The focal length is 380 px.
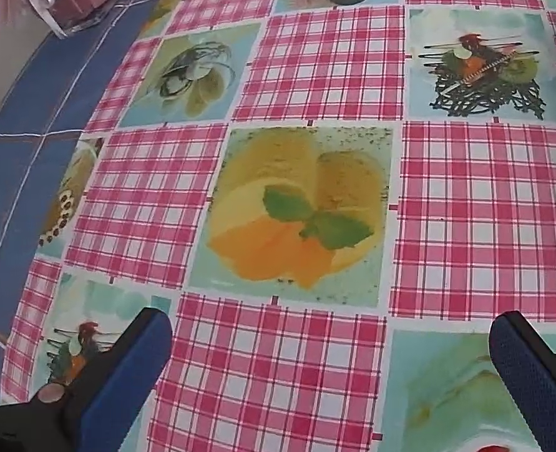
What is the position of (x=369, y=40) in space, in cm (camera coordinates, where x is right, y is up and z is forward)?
(6.9, 14.6, 27.1)

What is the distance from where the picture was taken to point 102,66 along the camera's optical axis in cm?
38.7

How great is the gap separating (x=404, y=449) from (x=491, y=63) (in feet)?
0.850

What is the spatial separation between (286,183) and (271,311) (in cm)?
8.2

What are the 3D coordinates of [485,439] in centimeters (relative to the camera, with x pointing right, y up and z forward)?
(9.6, -10.7, 14.5)

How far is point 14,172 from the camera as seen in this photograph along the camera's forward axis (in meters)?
0.366

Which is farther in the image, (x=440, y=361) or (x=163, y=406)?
(x=163, y=406)

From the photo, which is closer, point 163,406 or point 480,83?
point 163,406

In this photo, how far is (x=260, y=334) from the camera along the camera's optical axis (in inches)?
8.16

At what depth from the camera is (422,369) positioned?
17.2cm

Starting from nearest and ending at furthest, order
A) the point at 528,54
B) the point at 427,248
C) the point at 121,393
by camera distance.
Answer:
the point at 121,393 → the point at 427,248 → the point at 528,54

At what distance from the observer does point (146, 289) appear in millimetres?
243

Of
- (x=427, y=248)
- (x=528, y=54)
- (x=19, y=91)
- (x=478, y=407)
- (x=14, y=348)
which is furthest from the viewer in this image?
(x=19, y=91)

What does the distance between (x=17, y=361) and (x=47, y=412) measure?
26.7 cm

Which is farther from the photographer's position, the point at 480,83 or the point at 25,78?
the point at 25,78

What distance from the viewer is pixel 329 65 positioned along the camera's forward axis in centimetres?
27.3

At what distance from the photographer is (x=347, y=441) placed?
0.167m

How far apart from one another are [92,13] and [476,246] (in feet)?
1.851

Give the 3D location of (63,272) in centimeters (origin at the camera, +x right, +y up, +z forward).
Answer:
(-17.4, -4.0, 27.5)

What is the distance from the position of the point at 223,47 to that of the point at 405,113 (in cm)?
18.4

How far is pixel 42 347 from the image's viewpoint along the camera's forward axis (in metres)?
0.251

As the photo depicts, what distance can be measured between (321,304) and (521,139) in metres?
0.160

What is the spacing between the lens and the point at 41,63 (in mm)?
470
